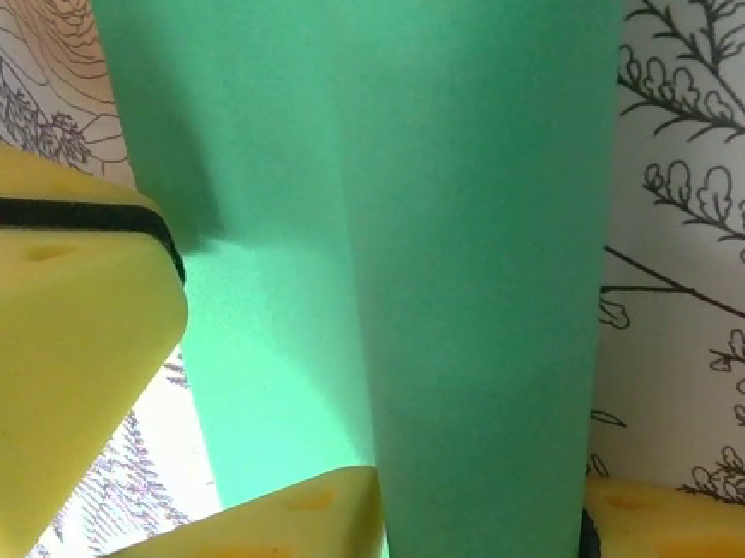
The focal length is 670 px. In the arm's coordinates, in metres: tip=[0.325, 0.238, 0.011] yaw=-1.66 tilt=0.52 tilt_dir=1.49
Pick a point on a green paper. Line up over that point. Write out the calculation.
Green paper: at (362, 23)
Going straight down, the gripper lands at: (475, 492)
Gap right in the image: about -0.002 m
Gap up in the image: about 0.065 m
Image right, in the arm's axes = (cos(yaw), sin(yaw)) = (cos(-1.66), sin(-1.66)) = (-0.089, -0.996)
Image up, in the arm's axes = (-sin(yaw), cos(yaw)) = (0.996, -0.089)
Move = gap right * image right + gap up * image up = -0.002 * (-0.089, -0.996) + 0.065 * (0.996, -0.089) = (0.065, -0.004) m
Goal = tip + move = (0.325, 0.238) + (0.065, -0.004) = (0.390, 0.234) m
Distance to move = sqrt(0.065^2 + (-0.004)^2) = 0.065 m
Already lined up (within 0.02 m)? 0.065 >= 0.02, so no
